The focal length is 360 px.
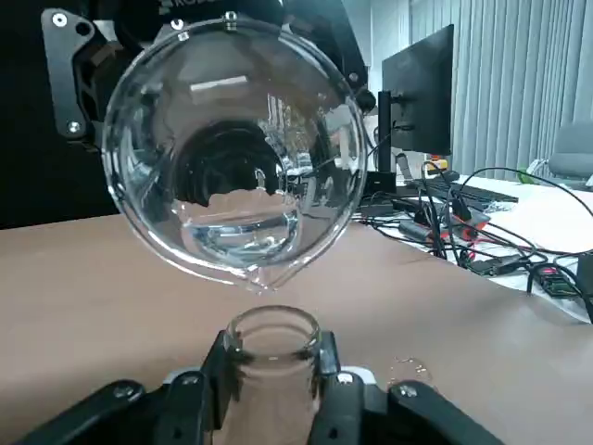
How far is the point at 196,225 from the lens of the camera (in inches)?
6.83

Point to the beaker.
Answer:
(233, 148)

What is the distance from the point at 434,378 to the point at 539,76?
13.375 ft

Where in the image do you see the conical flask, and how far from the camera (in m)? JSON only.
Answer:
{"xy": [274, 356], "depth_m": 0.126}

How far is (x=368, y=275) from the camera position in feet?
1.851

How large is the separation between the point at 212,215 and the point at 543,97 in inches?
164.52

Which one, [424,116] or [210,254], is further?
[424,116]

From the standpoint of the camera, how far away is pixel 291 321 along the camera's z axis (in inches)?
5.83

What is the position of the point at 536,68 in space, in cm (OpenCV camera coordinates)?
(229.0, -149.2, 340.7)

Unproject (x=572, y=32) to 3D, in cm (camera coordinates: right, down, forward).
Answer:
(238.4, -166.1, 310.8)

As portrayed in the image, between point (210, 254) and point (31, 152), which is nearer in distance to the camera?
point (210, 254)

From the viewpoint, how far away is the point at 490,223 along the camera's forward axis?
0.724 metres

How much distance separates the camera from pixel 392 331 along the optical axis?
409mm

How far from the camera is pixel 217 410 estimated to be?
0.122 m

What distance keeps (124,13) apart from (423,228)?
65.0cm

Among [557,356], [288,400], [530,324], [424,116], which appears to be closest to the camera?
[288,400]

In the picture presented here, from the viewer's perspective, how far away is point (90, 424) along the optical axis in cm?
8.9

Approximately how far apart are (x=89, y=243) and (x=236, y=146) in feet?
2.762

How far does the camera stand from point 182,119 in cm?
17.5
